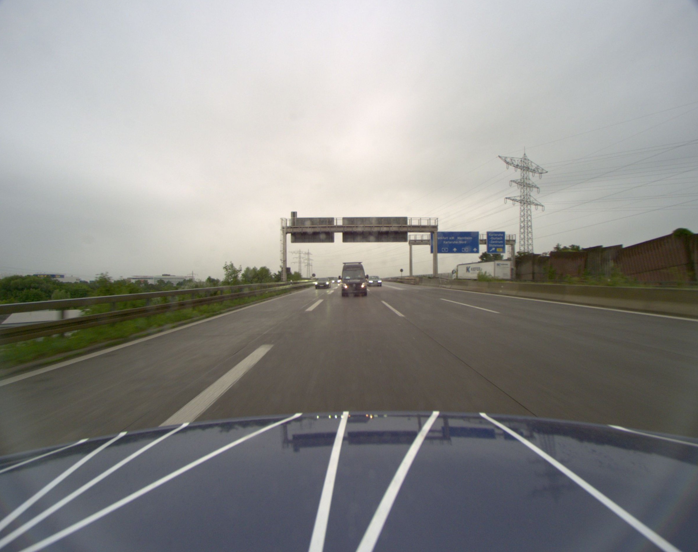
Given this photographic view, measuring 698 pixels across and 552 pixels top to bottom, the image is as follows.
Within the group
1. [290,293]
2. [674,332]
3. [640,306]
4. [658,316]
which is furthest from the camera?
[290,293]

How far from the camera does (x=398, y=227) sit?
36.6 metres

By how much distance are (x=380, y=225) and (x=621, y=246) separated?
28.0 meters

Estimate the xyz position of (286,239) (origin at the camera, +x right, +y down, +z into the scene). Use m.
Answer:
(-8.46, -4.93, 35.83)

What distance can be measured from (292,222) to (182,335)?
30.0 m

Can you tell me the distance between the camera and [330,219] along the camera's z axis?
122ft

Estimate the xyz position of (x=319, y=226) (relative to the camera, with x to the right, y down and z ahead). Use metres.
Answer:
(-3.91, -6.60, 35.98)

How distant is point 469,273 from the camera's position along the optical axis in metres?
49.2

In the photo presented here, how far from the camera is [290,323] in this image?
374 inches

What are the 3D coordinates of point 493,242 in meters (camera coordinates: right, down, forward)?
(26.82, -6.22, 49.74)

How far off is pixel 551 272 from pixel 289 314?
45.5m

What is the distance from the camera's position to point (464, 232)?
4972cm

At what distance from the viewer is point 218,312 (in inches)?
484

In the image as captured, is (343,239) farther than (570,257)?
No

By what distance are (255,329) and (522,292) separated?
605 inches

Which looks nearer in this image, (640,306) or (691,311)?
(691,311)

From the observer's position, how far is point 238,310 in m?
14.0

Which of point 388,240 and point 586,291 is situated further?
point 388,240

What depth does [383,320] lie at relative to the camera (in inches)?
383

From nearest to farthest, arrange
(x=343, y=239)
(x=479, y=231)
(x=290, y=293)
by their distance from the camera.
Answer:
1. (x=290, y=293)
2. (x=343, y=239)
3. (x=479, y=231)

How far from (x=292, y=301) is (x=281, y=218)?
776 inches

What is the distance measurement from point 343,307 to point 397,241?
2511 centimetres

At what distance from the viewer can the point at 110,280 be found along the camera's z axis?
59.1 feet
